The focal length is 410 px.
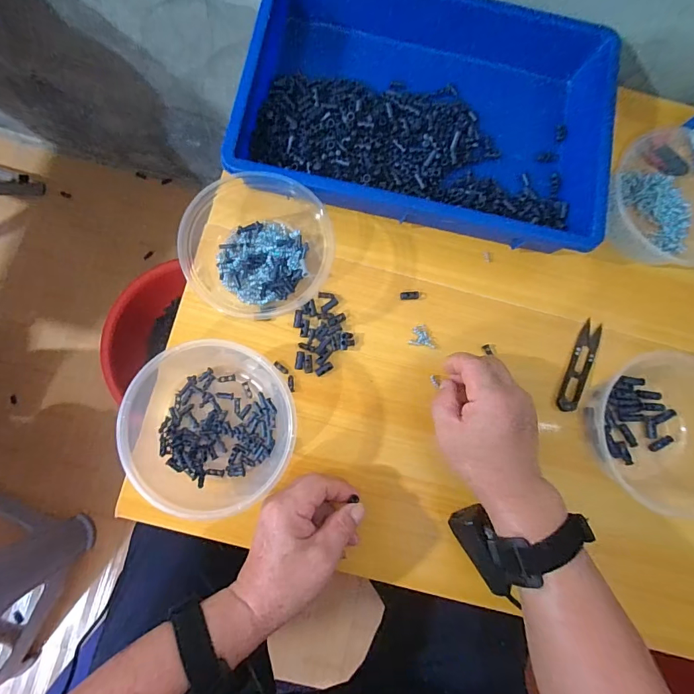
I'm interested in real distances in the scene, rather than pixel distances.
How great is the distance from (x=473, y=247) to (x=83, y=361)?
84.6 centimetres

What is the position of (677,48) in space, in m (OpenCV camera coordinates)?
(0.342, -0.312, 0.450)

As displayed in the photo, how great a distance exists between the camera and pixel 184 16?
0.515 metres

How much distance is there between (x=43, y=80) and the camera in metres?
0.710

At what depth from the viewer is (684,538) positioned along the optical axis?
0.444 metres

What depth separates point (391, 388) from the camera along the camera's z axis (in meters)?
0.413

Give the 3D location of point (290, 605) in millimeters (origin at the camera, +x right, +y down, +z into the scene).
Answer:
(-44, 194, 307)

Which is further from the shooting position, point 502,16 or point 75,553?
point 75,553

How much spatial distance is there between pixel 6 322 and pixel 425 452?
3.088ft

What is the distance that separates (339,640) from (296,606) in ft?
2.201

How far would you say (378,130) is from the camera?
433mm

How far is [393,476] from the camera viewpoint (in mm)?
406

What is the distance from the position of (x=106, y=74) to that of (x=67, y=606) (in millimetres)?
1035

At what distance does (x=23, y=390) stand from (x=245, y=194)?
76.7cm

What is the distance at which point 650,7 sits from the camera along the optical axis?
1.371 ft

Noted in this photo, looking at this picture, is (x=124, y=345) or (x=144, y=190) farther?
(x=144, y=190)

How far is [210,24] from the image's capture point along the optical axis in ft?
1.708

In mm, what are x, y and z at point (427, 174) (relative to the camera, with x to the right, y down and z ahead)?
(84, -184, 437)

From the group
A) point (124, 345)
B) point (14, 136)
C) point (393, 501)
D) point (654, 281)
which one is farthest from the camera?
point (14, 136)

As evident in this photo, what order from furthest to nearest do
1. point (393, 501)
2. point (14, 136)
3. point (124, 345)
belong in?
point (14, 136)
point (124, 345)
point (393, 501)

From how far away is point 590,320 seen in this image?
0.454m

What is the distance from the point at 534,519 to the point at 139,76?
819 mm
